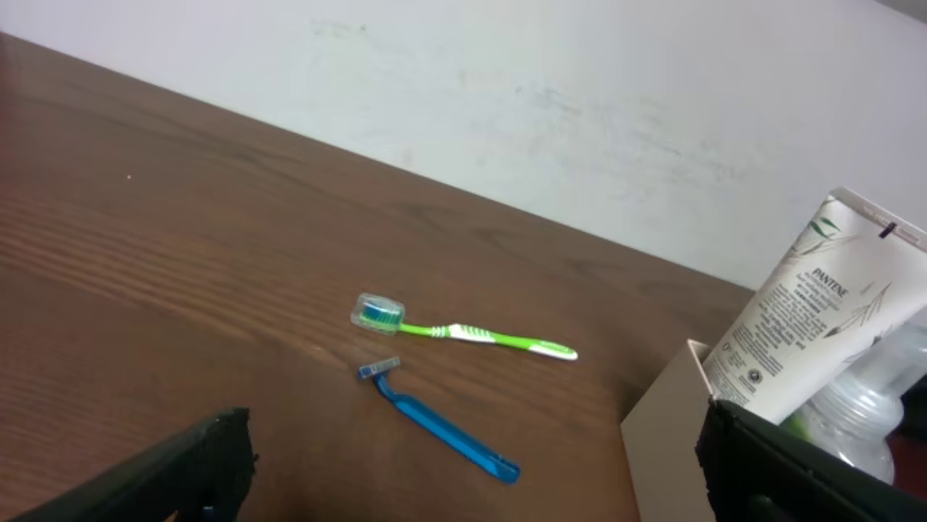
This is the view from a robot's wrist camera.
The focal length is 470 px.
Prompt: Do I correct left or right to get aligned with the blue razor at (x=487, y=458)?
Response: right

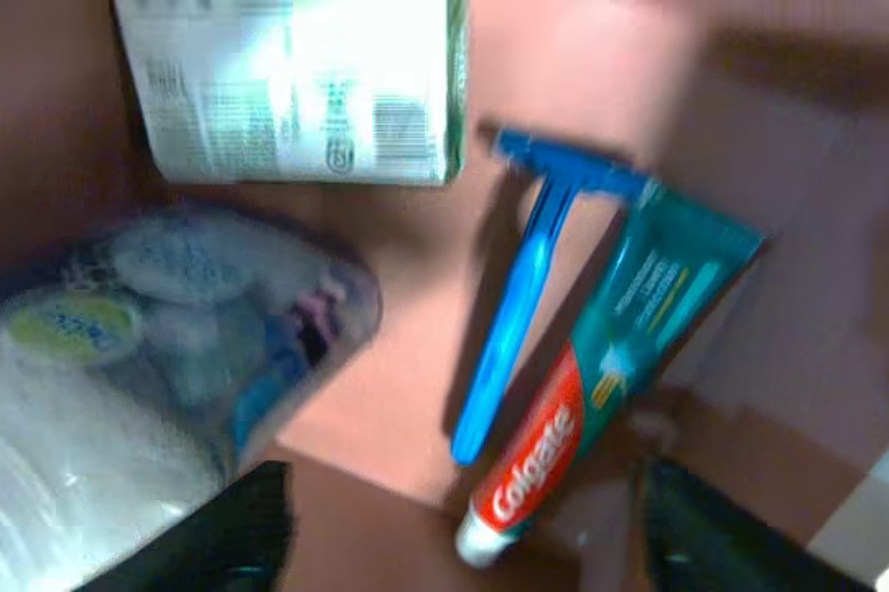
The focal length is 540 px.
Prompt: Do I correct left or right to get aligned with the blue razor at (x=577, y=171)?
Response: right

